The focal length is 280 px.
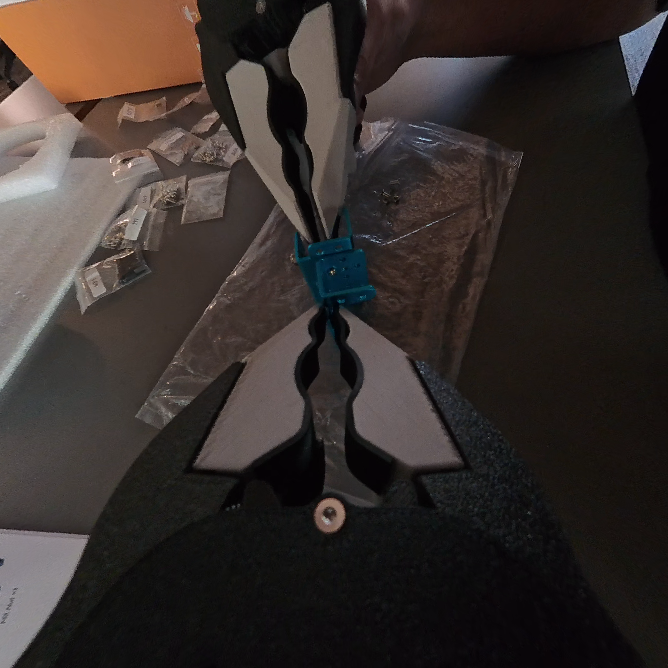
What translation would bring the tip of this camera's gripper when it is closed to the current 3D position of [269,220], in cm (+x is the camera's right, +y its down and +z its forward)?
(-5.4, -8.1, 8.2)

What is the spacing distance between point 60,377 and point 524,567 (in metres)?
0.273

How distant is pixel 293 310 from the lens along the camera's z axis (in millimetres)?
197

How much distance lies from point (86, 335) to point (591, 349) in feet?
1.110

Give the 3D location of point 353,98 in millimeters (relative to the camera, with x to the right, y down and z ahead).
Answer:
(9, -115, 137)

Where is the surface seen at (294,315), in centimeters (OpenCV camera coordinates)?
(-2.8, -1.3, 19.5)

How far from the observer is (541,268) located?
186 millimetres

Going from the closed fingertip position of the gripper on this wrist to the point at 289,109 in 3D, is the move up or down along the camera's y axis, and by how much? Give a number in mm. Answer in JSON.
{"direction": "up", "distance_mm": 114}

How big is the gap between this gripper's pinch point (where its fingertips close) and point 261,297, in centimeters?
7.5

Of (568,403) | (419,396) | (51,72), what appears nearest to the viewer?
(419,396)

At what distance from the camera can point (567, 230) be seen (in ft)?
0.639

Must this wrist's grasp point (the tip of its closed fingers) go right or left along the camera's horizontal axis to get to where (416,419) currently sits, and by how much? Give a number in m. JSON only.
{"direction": "right", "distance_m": 0.022}

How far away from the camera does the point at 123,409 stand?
18.3cm

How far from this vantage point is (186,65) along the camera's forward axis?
32.7 centimetres

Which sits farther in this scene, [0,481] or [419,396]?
[0,481]

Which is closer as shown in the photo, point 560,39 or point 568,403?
point 568,403

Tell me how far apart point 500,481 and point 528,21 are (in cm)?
38.3

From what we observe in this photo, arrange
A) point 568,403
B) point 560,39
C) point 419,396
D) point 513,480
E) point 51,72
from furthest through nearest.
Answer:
point 51,72, point 560,39, point 568,403, point 419,396, point 513,480

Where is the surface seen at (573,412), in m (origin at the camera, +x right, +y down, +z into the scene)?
(0.128, 0.042, 0.149)

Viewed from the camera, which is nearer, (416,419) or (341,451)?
(416,419)

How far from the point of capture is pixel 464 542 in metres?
0.048

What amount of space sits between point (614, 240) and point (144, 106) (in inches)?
19.18

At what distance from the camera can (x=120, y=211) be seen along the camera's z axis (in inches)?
10.48

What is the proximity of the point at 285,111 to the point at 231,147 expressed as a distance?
0.502 ft

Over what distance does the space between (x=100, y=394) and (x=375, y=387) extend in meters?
0.202

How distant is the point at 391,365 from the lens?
0.094m

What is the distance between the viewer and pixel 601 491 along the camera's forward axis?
134 millimetres
